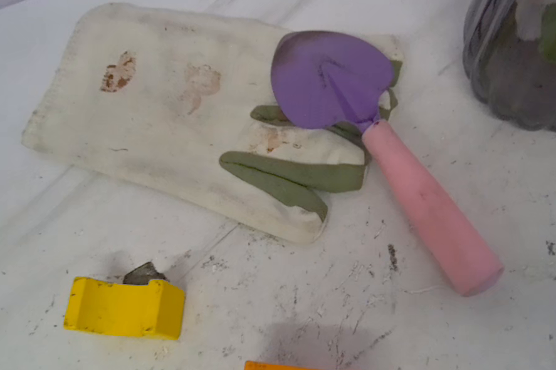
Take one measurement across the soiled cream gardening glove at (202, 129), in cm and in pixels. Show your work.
True span ≈ 13.3 cm
Opposite edges: (179, 197), (241, 19)
Apparent span = √((241 - 179)² + (197 - 19)²) = 188 px
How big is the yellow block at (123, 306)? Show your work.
True span ≈ 6.4 cm
Opposite edges: (68, 302), (182, 311)
Apparent span = √((182 - 68)² + (311 - 302)²) = 114 px
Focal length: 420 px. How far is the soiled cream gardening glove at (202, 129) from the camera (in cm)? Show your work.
Distance = focal length × true span / apparent span = 420 × 13.3 / 188 = 29.7 cm
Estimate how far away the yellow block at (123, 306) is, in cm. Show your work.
Distance = focal length × true span / apparent span = 420 × 6.4 / 114 = 23.6 cm
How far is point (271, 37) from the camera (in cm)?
30.5
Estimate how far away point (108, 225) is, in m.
0.289
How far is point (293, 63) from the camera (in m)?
0.278
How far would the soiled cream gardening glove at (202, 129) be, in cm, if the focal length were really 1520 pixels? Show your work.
Distance = focal length × true span / apparent span = 1520 × 13.3 / 188 = 107.5 cm
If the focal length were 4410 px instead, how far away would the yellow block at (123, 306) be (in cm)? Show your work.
Distance = focal length × true span / apparent span = 4410 × 6.4 / 114 = 247.6 cm
